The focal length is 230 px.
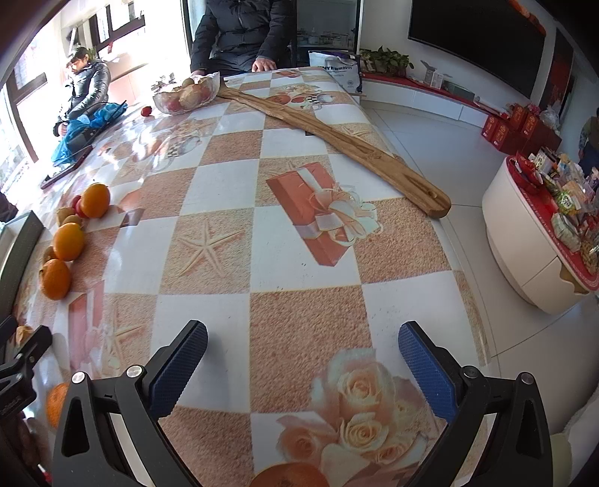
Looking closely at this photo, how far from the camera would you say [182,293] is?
0.413 feet

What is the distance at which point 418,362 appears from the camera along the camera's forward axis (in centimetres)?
8.3

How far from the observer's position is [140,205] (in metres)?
0.169

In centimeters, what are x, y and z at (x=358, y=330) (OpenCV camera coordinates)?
(2.9, 3.9, 11.3)

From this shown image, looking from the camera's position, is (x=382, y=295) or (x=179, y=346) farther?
(x=382, y=295)

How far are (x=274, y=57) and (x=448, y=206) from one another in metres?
1.047

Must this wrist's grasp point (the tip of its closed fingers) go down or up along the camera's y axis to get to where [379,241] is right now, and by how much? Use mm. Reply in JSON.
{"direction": "up", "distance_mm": 46}

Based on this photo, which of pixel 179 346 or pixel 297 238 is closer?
pixel 179 346

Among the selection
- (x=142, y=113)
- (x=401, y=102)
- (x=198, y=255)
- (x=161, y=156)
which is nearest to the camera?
(x=198, y=255)

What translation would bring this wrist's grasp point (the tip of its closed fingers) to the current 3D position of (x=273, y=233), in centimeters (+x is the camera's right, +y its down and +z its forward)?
(-2.0, -5.1, 2.0)

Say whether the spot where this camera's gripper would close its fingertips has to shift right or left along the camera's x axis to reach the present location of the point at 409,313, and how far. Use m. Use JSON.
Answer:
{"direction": "right", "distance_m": 0.058}

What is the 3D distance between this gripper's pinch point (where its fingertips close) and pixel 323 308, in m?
0.016

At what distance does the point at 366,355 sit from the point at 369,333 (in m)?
0.012

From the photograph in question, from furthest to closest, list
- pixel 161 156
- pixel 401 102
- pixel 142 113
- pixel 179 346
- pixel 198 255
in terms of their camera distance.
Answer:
pixel 401 102 → pixel 142 113 → pixel 161 156 → pixel 198 255 → pixel 179 346

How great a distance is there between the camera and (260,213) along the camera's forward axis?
0.522 feet

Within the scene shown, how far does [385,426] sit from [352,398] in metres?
0.023

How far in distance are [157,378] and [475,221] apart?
124.4 centimetres

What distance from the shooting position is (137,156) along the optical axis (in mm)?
221

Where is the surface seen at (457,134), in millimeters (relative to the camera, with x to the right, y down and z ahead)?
(1323, -1038, 1434)

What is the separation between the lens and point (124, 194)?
0.590ft

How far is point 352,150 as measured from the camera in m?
0.183

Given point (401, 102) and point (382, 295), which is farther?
point (401, 102)

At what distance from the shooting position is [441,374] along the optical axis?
63mm

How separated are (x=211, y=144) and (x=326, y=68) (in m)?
1.477

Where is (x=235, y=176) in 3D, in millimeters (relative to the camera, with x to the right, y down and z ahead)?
(-57, -68, 184)

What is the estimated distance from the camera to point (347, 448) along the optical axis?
0.079 m

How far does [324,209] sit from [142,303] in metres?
0.139
